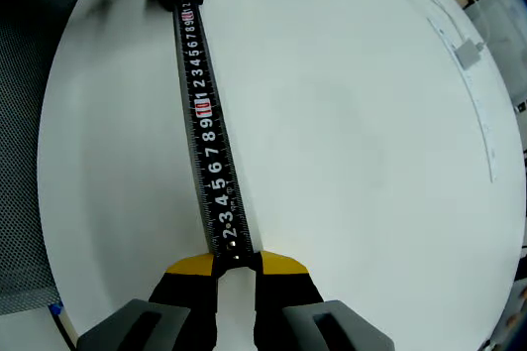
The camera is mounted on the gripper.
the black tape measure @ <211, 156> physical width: 23 millimetres
